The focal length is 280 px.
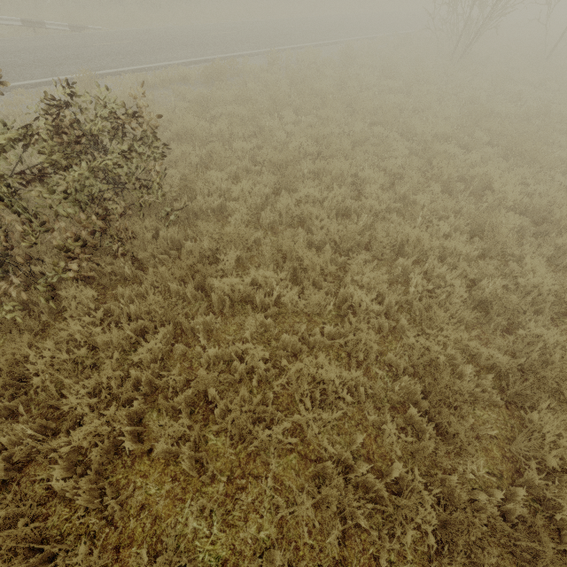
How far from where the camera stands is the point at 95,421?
276cm

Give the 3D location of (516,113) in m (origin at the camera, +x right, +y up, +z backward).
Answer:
(7.66, 5.59, -9.34)

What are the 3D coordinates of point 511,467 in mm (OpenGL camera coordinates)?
(2557, -2061, -3178)

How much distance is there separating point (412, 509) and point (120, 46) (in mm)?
18274

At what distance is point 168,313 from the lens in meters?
4.05

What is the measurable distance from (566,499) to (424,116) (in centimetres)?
1010

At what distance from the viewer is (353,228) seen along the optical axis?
4867mm

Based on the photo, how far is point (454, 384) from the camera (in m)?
3.49

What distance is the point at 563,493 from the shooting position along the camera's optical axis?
2.79m

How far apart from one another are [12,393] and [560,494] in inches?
240

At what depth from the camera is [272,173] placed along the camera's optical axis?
675cm

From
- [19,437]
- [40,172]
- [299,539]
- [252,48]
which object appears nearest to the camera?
[299,539]

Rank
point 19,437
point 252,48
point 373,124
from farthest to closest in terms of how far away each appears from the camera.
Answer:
point 252,48 > point 373,124 > point 19,437

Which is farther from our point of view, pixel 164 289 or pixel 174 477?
pixel 164 289

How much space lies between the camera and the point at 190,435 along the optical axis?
9.98ft

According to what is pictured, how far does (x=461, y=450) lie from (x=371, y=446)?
1037 mm

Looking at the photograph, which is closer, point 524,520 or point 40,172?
point 524,520

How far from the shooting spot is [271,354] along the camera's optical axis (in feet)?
12.9

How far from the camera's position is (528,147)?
7320mm

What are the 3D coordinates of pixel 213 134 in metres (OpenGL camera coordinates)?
(-1.88, 3.99, -7.58)

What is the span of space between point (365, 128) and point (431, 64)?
9362 mm

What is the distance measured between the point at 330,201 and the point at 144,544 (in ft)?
17.8

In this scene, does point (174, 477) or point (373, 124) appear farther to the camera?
point (373, 124)
